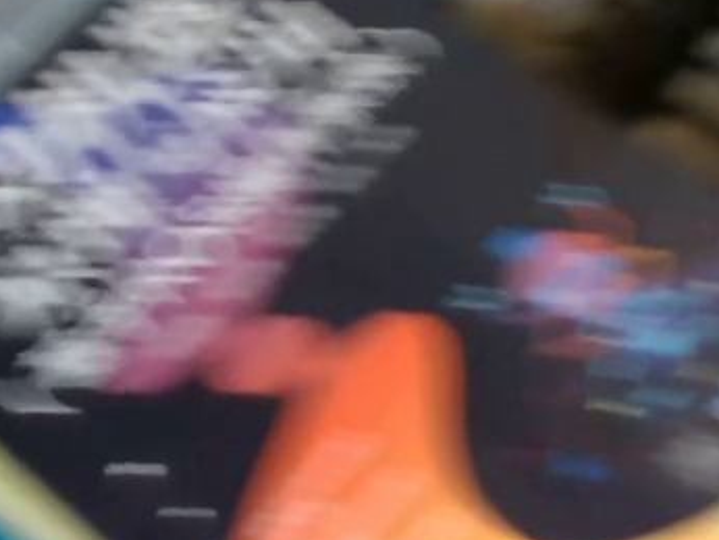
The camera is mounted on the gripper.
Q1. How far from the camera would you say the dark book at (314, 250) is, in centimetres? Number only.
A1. 34.5

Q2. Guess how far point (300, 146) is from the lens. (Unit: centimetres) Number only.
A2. 36.0

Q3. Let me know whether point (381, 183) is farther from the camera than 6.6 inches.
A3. Yes.

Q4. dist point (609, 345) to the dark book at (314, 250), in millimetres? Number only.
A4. 84

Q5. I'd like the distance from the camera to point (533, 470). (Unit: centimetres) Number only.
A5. 31.3

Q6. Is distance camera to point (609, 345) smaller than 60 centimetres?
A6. Yes.

